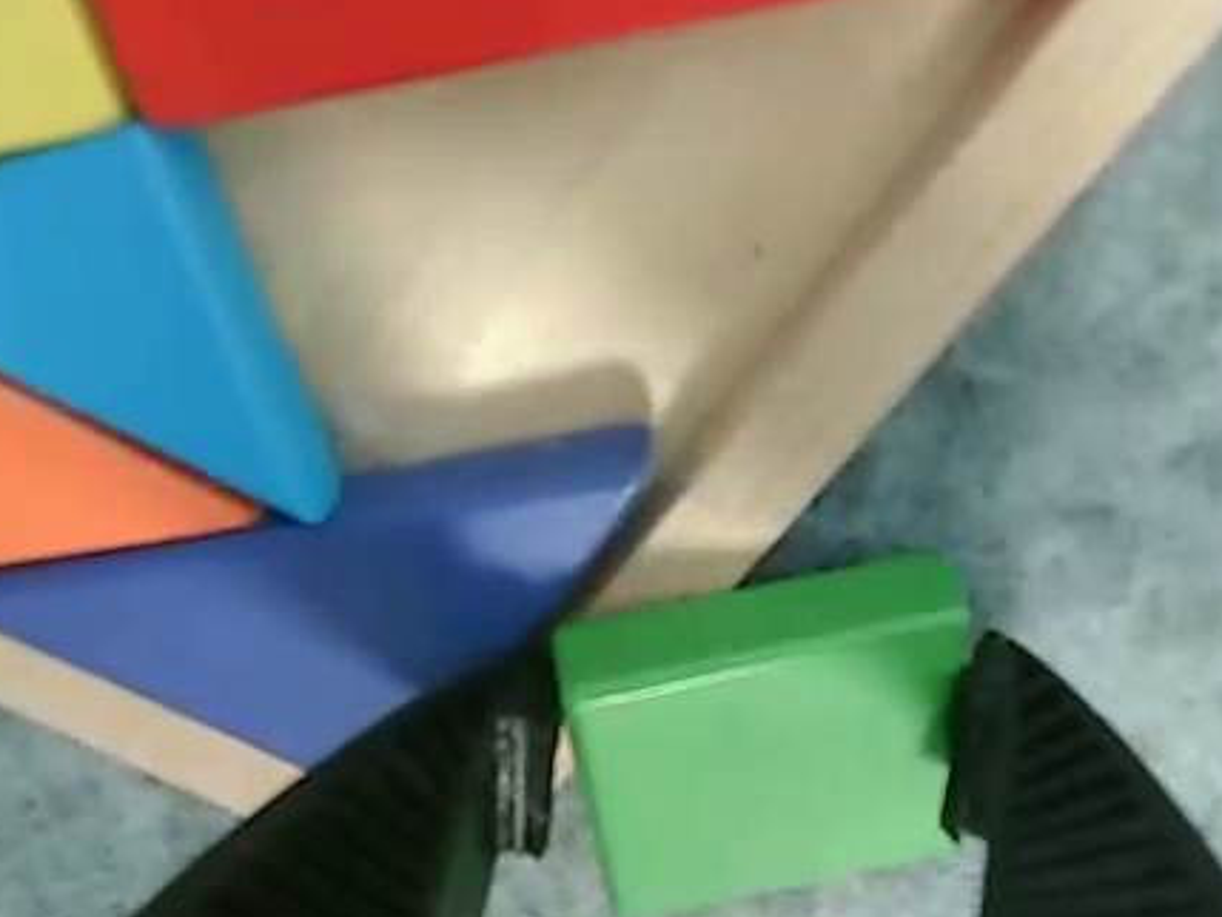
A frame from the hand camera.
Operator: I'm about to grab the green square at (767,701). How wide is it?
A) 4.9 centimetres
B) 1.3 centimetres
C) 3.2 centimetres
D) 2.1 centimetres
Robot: C)
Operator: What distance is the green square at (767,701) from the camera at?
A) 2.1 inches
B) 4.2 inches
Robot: B)
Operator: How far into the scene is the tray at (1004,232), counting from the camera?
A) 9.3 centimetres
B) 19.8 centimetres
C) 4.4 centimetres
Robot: A)
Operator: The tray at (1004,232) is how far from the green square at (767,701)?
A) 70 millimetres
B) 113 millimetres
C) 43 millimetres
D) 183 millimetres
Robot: C)
